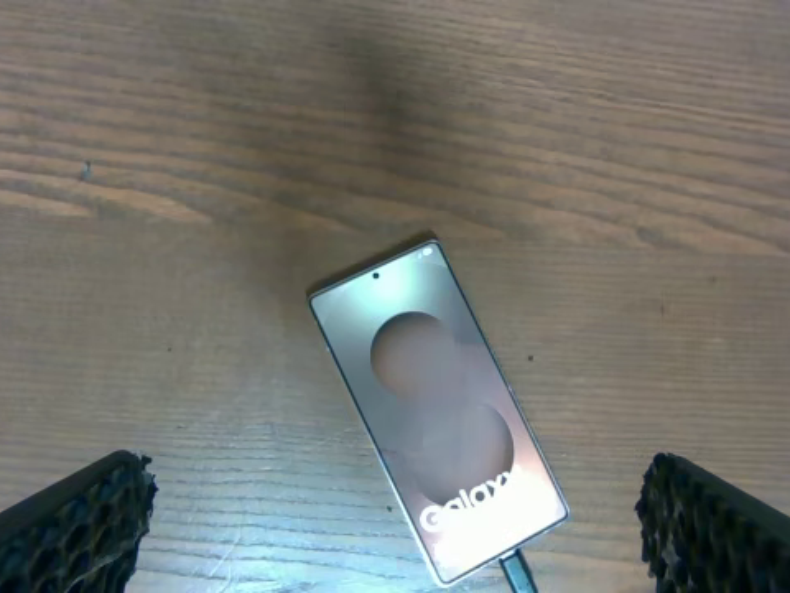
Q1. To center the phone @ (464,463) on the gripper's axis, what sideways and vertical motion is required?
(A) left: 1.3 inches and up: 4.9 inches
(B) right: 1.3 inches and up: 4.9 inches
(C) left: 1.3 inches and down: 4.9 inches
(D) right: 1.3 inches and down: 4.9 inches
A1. (D) right: 1.3 inches and down: 4.9 inches

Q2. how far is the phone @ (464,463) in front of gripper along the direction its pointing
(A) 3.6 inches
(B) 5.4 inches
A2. (B) 5.4 inches

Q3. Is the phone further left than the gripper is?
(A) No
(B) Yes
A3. (A) No

